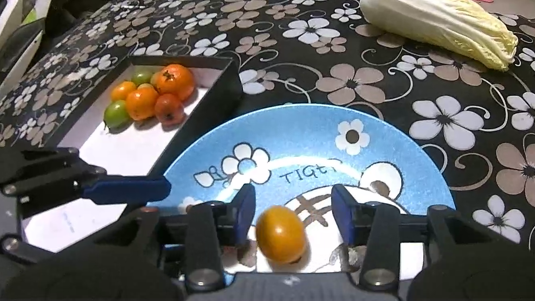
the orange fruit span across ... 30mm
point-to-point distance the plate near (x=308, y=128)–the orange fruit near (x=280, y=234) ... 96mm
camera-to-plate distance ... 236mm
